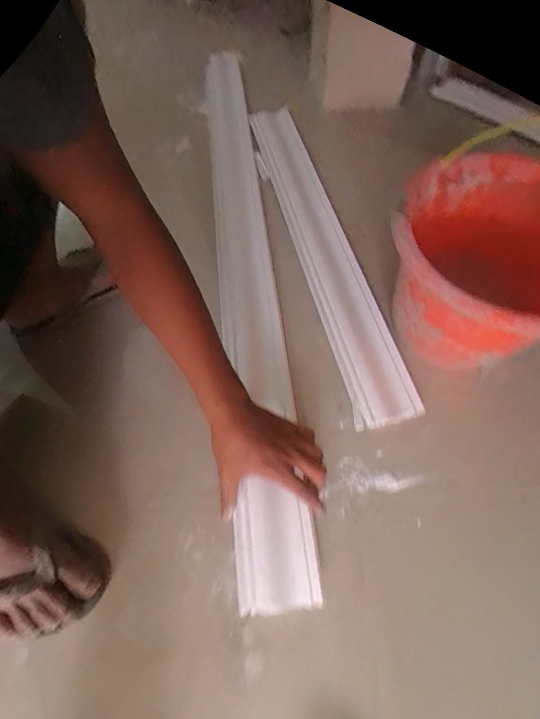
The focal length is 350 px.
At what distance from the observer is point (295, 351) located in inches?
21.55

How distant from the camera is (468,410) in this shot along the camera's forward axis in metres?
0.490

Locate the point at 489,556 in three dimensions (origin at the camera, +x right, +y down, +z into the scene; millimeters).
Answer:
(259, 233, 410)

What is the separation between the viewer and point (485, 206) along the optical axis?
55.0 cm

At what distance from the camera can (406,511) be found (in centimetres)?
43.5

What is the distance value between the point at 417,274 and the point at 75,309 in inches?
21.44

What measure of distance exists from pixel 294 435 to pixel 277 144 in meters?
0.724

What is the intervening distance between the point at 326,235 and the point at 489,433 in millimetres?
435

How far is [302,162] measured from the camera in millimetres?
767

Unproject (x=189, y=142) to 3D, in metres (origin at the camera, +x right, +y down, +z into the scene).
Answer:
(-0.197, -0.532, 0.849)

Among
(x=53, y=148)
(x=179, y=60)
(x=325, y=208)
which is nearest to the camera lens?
(x=53, y=148)

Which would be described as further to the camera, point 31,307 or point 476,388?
point 31,307

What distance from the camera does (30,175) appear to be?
313 mm

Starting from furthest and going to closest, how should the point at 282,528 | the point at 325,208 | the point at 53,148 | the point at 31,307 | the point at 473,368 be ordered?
the point at 325,208, the point at 31,307, the point at 473,368, the point at 282,528, the point at 53,148

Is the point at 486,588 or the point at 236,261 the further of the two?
the point at 236,261

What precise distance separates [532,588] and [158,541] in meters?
0.435

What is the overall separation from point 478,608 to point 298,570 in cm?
20.8

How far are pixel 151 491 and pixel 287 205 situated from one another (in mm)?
582

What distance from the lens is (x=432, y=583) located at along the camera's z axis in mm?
407

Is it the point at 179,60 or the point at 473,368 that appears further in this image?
the point at 179,60

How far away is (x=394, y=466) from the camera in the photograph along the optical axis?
0.456 meters

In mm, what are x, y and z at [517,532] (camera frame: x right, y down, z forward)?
(299, 209, 419)

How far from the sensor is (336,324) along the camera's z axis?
1.841 feet
